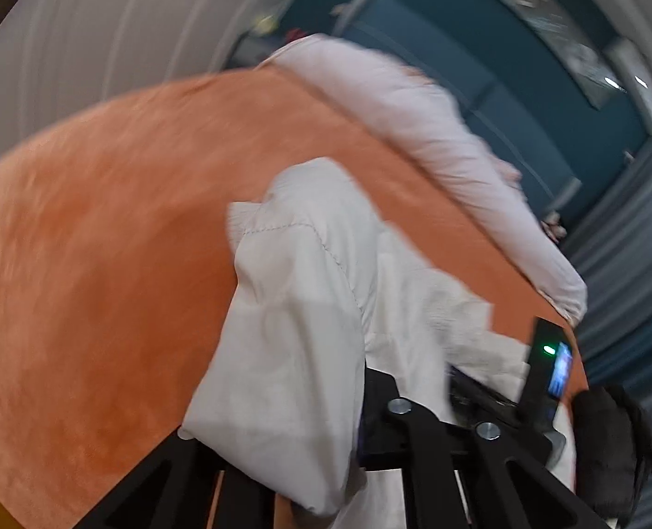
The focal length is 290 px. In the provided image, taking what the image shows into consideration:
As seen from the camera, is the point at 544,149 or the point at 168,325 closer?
the point at 168,325

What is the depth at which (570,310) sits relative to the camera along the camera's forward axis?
996mm

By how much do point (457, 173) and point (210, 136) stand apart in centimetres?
74.1

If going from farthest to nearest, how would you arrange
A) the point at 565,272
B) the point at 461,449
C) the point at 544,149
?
the point at 544,149 > the point at 565,272 > the point at 461,449

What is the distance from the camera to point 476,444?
0.186 feet

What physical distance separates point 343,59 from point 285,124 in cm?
45.5

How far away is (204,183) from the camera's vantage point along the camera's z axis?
324 mm

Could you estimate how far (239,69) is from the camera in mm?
1406

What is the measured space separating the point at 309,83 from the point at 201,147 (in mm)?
627

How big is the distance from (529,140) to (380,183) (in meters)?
1.568

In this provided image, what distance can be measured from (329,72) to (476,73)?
1.165m

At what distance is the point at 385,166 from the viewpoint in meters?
0.702

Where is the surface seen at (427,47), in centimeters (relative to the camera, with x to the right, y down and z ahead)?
(57.0, -129.8, 125.4)

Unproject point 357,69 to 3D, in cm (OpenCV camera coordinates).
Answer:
(9.0, -63.2, 76.3)

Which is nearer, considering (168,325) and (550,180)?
(168,325)

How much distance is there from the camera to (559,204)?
153.4cm

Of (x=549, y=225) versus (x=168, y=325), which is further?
(x=549, y=225)

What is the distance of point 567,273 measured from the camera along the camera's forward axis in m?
0.923

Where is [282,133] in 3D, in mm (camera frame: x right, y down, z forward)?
(-88, -257, 516)

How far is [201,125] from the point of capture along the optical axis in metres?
0.395

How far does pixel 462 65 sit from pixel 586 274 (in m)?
1.655

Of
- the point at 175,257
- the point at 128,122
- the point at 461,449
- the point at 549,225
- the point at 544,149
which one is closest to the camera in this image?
the point at 461,449

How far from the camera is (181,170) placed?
31.4cm
